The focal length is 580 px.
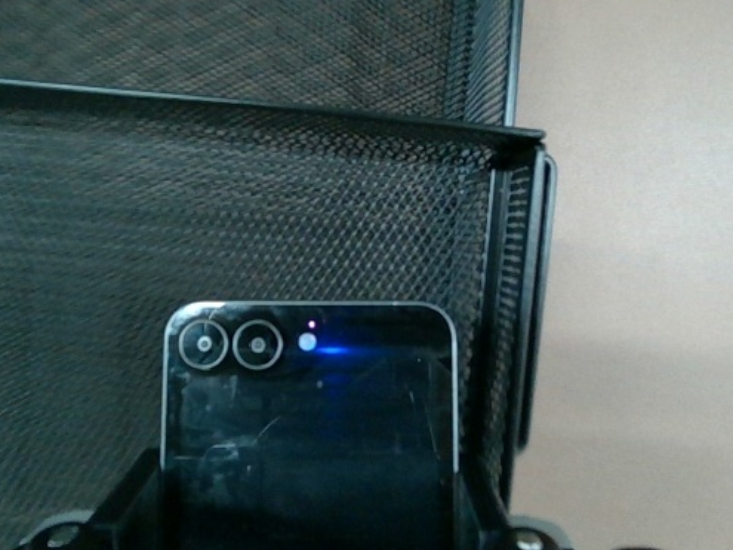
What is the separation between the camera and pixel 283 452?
142 millimetres

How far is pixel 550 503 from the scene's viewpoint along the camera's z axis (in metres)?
0.312

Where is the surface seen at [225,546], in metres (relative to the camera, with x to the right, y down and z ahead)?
(-0.034, 0.066, 0.139)

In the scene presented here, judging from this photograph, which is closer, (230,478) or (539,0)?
(230,478)

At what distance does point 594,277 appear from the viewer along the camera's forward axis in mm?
303

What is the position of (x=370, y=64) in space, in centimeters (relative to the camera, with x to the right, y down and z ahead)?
(0.2, -10.6, 28.7)

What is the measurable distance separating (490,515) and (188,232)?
0.703ft

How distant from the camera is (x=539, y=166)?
5.65 inches

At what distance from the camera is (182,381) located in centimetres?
14.2

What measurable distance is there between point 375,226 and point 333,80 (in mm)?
76

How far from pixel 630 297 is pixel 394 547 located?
0.716 ft

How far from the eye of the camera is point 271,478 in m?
0.141

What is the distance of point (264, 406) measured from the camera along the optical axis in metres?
0.142

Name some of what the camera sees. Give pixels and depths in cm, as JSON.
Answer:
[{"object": "squarish black phone", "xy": [310, 420], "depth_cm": 14.3}]

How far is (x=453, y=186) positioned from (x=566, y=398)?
0.128 metres

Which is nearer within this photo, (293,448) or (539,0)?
(293,448)

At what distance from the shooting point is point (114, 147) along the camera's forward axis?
28.3cm

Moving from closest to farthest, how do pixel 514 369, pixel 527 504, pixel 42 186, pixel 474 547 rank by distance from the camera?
1. pixel 474 547
2. pixel 514 369
3. pixel 42 186
4. pixel 527 504
